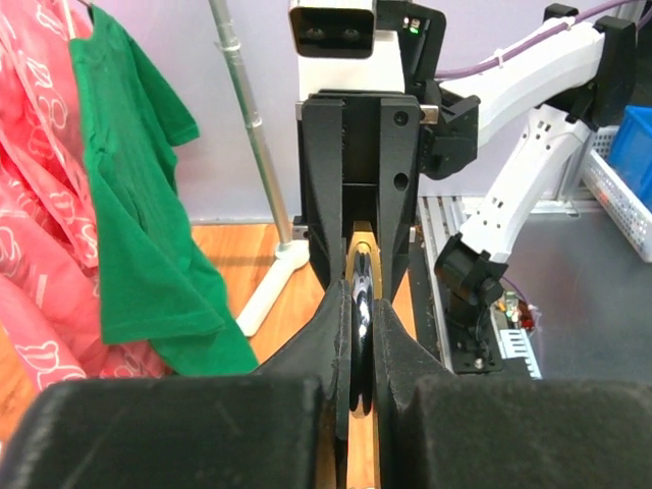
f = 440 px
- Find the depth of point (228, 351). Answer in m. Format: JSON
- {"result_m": 0.610}
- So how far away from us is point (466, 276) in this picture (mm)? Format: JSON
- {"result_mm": 547}
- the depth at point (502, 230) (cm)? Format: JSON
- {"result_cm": 52.2}
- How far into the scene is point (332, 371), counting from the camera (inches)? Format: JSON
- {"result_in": 3.3}
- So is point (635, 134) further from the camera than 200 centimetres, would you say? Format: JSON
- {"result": false}
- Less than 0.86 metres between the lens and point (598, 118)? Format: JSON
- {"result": true}
